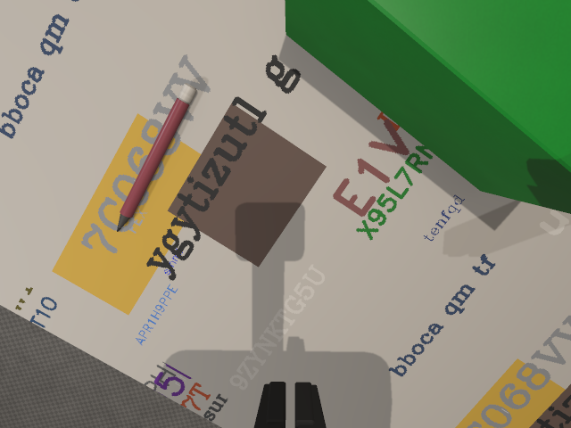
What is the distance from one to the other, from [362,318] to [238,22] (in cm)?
18.7

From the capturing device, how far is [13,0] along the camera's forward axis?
0.593 feet

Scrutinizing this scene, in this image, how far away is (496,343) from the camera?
219 mm

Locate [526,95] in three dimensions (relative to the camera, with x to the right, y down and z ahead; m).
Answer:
(0.070, -0.034, 0.099)

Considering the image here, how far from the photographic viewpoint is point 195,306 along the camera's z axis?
0.22 m

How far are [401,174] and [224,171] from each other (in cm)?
10.2

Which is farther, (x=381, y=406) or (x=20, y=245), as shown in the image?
(x=381, y=406)

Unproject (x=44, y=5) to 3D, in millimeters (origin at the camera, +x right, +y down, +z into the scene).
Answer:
(-128, -110, 181)

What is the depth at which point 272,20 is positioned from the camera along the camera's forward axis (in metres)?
0.18

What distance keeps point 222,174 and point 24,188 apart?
11.7 centimetres

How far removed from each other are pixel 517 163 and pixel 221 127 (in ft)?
0.47

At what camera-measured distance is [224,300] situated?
0.704ft

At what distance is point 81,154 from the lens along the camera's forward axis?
197 millimetres

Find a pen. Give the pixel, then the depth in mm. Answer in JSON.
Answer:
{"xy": [156, 153], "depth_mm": 189}

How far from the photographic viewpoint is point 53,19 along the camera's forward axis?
0.18 metres

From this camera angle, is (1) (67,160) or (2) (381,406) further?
(2) (381,406)

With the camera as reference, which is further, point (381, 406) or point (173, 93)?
point (381, 406)

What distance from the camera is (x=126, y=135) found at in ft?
0.64
